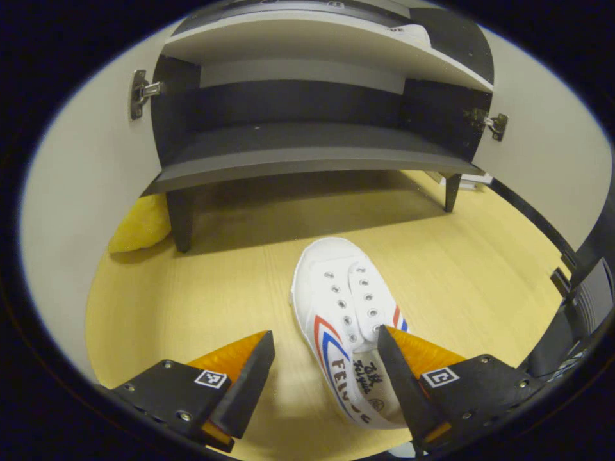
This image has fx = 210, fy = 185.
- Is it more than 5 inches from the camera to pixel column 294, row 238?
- Yes
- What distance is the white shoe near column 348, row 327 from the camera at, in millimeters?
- 147 millimeters
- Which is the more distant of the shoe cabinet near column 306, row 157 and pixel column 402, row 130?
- Pixel column 402, row 130
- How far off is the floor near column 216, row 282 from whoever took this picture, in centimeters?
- 22.3 centimeters
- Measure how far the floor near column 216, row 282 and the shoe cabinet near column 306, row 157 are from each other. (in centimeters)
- 19.2 centimeters
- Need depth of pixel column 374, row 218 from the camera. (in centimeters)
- 32.2 centimeters
